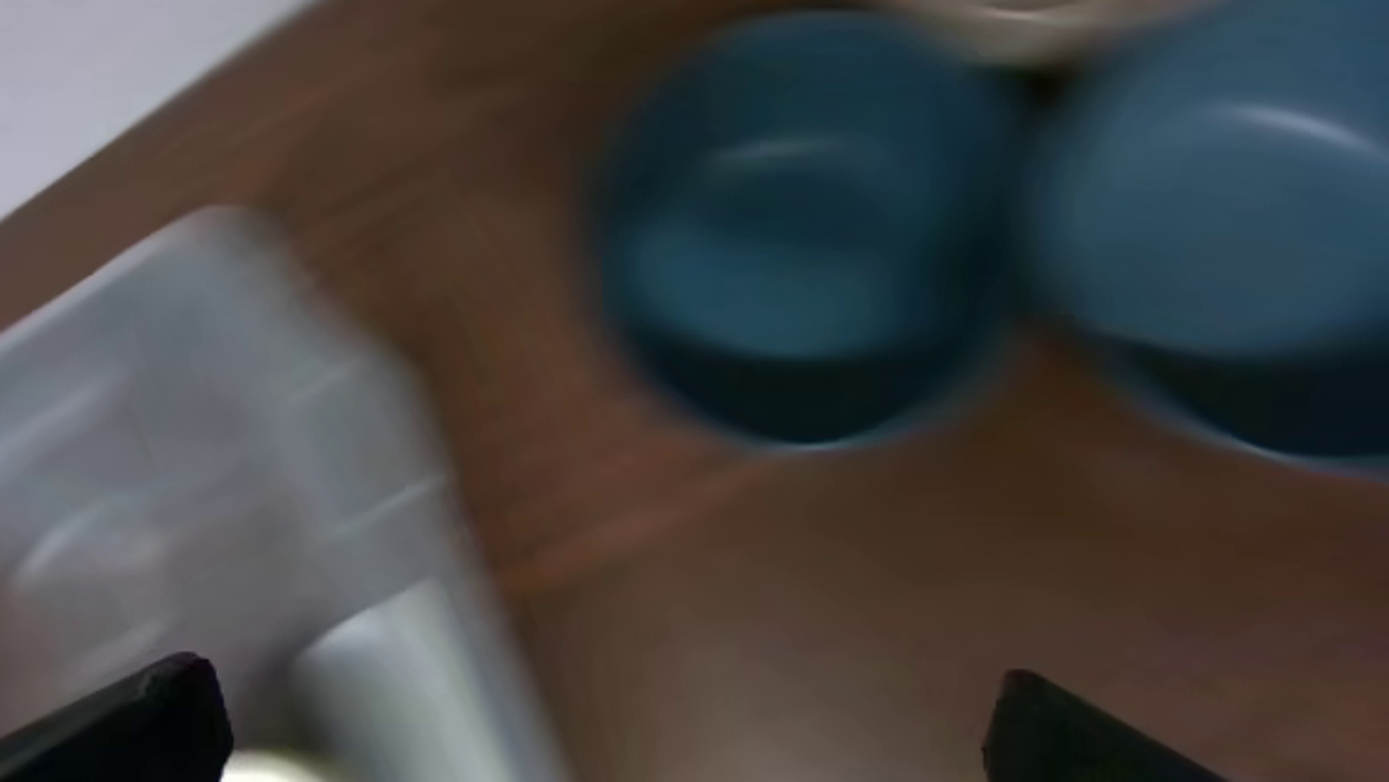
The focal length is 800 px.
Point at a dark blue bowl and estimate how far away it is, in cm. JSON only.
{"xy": [802, 188], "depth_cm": 35.1}
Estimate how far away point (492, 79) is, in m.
0.401
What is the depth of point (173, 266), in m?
0.402
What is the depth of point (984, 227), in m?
0.316
